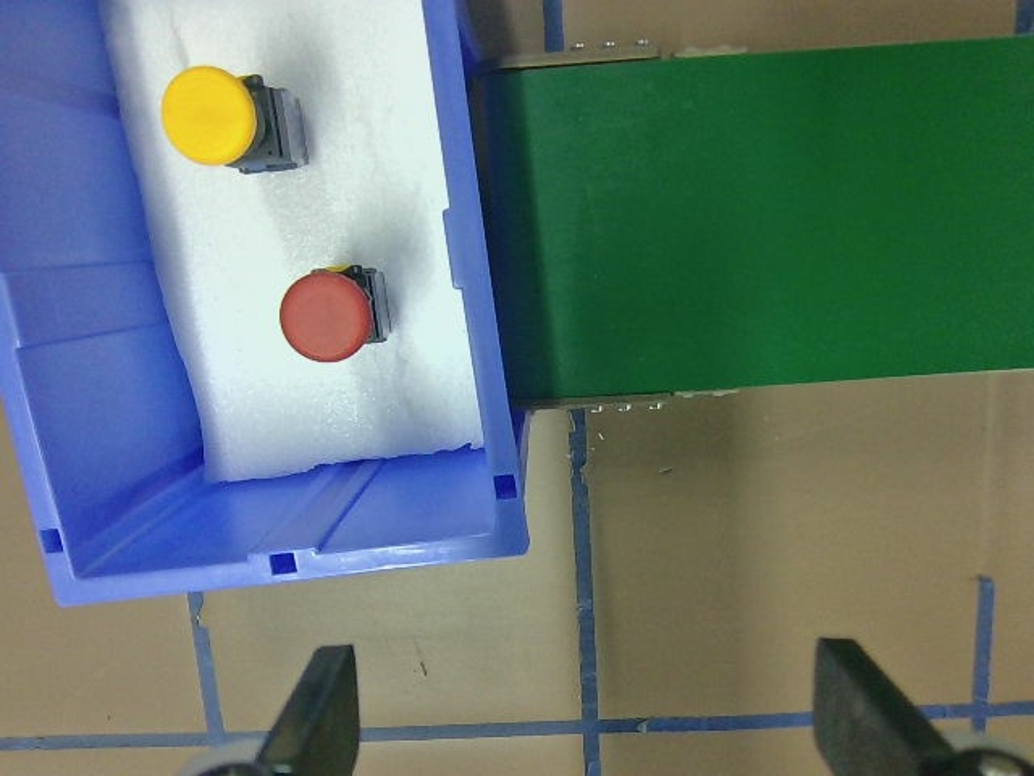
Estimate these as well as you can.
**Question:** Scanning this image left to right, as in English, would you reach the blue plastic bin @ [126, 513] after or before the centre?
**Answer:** Before.

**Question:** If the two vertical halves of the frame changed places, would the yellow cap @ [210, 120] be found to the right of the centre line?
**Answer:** Yes.

